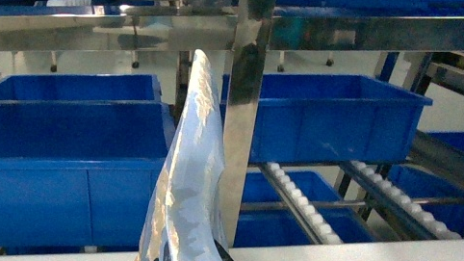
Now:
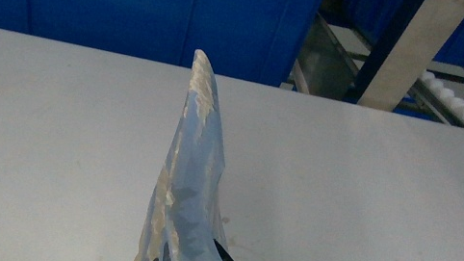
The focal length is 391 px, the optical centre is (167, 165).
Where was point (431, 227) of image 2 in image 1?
out of view
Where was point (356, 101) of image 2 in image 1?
hidden
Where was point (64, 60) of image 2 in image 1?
out of view
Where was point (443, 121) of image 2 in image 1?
[296, 216]
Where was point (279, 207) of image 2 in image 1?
out of view
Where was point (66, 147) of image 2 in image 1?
out of view
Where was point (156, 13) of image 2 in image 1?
[67, 212]
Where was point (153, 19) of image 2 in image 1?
[66, 216]
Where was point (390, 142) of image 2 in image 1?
out of view
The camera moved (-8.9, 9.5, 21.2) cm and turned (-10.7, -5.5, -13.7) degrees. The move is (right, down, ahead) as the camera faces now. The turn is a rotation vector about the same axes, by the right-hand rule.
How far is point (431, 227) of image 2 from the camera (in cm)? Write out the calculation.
Match in image 1: out of view, so can't triangulate
Depth by eye ~ 30.1 cm
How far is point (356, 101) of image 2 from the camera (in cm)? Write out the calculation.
Match in image 1: hidden, so can't triangulate
Depth by eye ~ 40.4 cm
